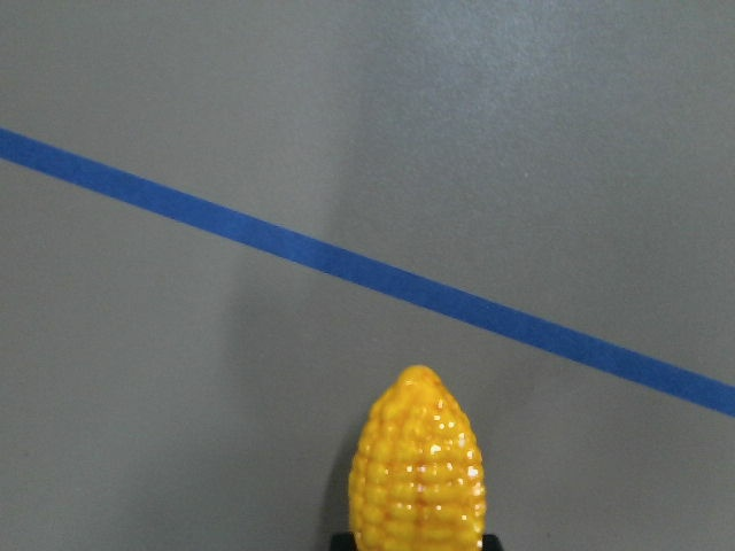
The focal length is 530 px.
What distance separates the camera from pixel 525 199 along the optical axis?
0.18 m

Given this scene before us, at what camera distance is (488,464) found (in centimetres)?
18.7

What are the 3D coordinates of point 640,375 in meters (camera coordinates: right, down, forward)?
(0.095, 0.036, 0.185)

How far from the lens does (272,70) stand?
18.4 cm

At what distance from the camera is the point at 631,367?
0.18m

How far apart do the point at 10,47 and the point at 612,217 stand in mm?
218

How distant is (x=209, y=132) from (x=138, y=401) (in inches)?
3.86

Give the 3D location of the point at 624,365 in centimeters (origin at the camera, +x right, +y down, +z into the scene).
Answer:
(9.0, 3.2, 18.5)

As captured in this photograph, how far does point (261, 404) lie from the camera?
0.19 meters

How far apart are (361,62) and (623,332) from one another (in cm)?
13.1

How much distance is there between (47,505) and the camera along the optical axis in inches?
7.46

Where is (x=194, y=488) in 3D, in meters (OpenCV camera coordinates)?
(-0.062, 0.077, 0.188)

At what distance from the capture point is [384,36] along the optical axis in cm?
18.3

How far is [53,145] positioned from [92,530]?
0.14 meters

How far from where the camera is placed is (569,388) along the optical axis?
0.19 metres

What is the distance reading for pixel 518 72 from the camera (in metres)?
0.18

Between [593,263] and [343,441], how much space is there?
10.7 centimetres

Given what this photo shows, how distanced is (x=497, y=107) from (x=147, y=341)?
0.483 feet
